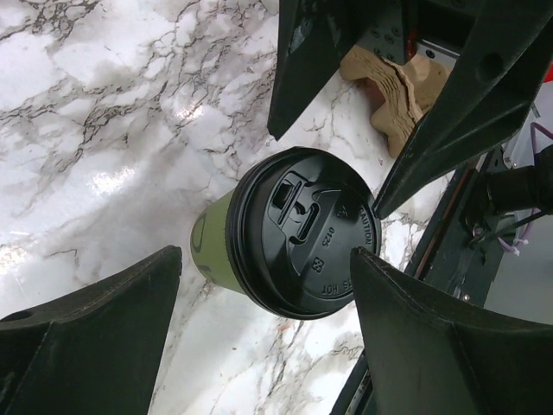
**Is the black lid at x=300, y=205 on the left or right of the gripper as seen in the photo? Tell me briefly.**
I'm going with right.

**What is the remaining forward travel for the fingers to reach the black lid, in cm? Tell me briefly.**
2.6 centimetres from the fingertips.

